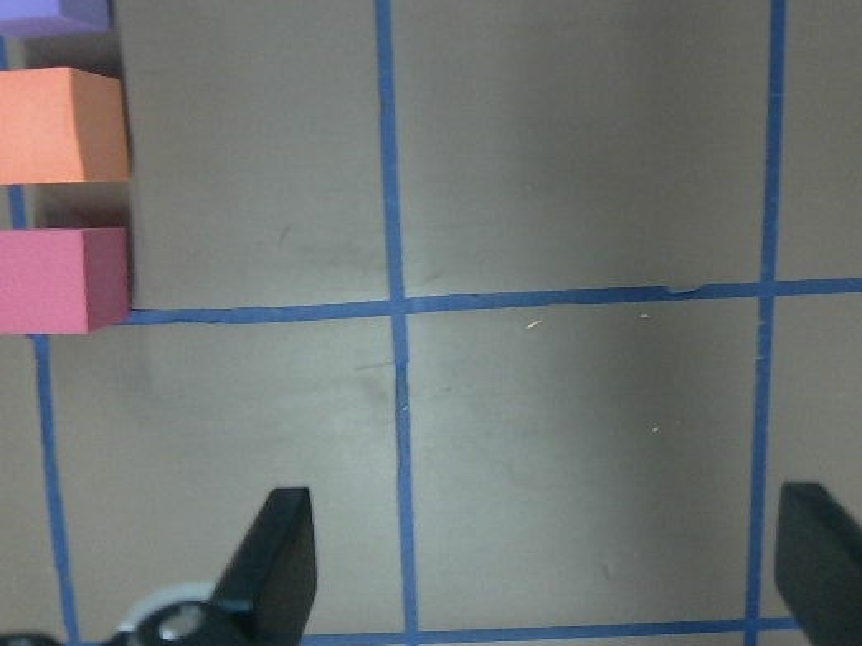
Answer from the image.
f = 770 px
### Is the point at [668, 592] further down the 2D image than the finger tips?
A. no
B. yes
B

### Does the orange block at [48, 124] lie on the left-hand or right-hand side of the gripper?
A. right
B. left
B

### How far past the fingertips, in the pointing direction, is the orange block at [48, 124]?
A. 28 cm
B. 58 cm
A

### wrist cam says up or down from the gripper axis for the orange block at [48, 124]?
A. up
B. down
A

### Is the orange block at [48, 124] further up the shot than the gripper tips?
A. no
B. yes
B

